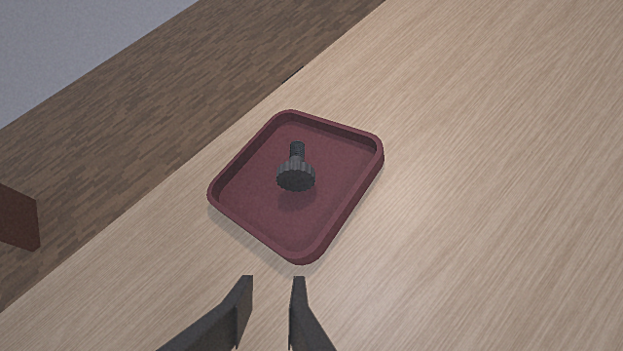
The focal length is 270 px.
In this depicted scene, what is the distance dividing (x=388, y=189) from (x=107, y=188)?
7.603ft

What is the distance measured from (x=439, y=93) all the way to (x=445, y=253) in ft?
0.755

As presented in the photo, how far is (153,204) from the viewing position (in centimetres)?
42.2

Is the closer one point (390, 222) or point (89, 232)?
point (390, 222)

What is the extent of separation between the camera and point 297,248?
306 millimetres

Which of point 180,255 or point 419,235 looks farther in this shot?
point 180,255

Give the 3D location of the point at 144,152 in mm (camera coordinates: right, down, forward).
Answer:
(-1305, -179, 2140)

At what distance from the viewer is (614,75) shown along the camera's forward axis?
31.9 centimetres

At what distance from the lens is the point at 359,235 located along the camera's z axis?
11.70 inches

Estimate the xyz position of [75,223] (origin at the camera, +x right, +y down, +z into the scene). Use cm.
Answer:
(-162.1, 33.1, 188.1)

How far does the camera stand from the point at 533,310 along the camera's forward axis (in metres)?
0.219

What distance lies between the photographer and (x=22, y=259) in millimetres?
1822

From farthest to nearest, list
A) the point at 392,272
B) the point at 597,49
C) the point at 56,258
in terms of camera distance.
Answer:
the point at 56,258 → the point at 597,49 → the point at 392,272

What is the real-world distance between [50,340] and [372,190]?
17.00 inches

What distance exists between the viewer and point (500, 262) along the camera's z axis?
0.802 ft

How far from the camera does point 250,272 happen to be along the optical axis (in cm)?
30.9

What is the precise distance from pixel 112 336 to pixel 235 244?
168 millimetres
